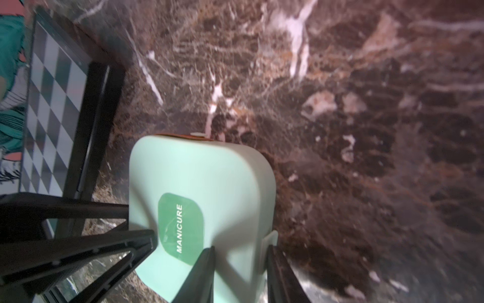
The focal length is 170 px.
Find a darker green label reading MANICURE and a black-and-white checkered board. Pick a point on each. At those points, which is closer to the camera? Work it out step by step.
Darker green label reading MANICURE: at (180, 225), depth: about 10.4 cm
Black-and-white checkered board: at (50, 105), depth: about 18.9 cm
Comparison: 10.4 < 18.9
Closer: darker green label reading MANICURE
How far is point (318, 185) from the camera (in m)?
0.094
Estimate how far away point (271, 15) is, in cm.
9.8
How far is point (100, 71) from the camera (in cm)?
15.1
